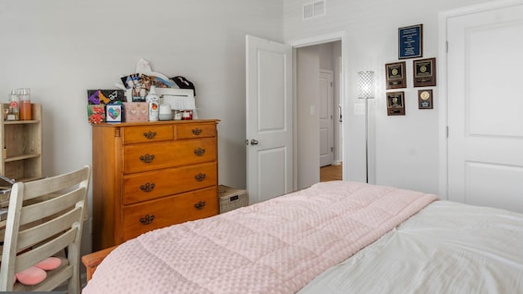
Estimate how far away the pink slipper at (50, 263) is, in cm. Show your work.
Edges: (36, 266), (61, 258)
Real span across the line of sight ≈ 13.6 cm
Span in the image = sqrt((61 - 36)^2 + (266 - 258)^2) = 26 px
Focal length ≈ 320 px
Depth = focal length * real span / span in the image = 320 * 13.6 / 26 = 167.4 cm
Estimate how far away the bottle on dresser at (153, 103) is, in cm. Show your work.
Edges: (152, 85), (152, 121)
Real span across the line of sight ≈ 29.1 cm
Span in the image = 121 - 85 = 36 px
Depth = focal length * real span / span in the image = 320 * 29.1 / 36 = 258.7 cm
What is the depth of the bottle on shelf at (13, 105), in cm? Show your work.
Edges: (14, 89), (13, 120)
Real span across the line of sight ≈ 19.3 cm
Span in the image = sqrt((14 - 13)^2 + (120 - 89)^2) = 31 px
Depth = focal length * real span / span in the image = 320 * 19.3 / 31 = 199.2 cm
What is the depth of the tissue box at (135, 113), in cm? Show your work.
Edges: (124, 112), (148, 112)
Real span across the line of sight ≈ 18.9 cm
Span in the image = 148 - 124 = 24 px
Depth = focal length * real span / span in the image = 320 * 18.9 / 24 = 252.0 cm
